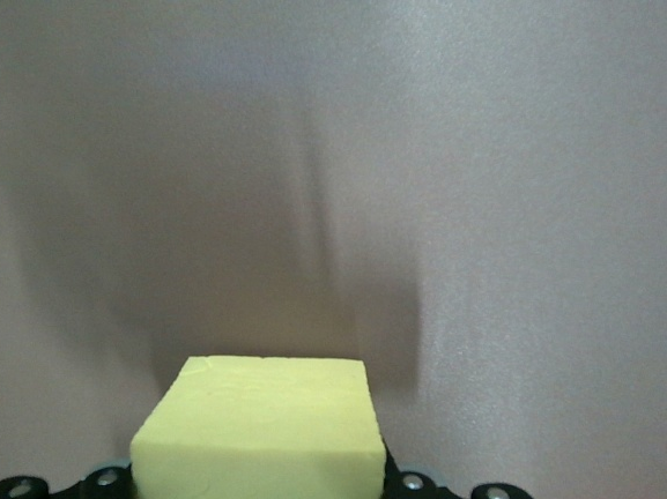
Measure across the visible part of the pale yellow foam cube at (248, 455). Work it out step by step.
Real span ≈ 6.4 cm
Edges: (131, 455), (384, 455)
Span in the image = 384 − 131 = 253 px
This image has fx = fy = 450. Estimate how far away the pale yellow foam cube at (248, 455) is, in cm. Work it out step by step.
Distance = focal length × real span / span in the image = 450 × 6.4 / 253 = 11.4 cm
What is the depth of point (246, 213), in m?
0.158
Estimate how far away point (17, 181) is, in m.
0.165
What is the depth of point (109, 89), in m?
0.156
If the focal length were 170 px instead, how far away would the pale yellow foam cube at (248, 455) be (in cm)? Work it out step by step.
Distance = focal length × real span / span in the image = 170 × 6.4 / 253 = 4.3 cm
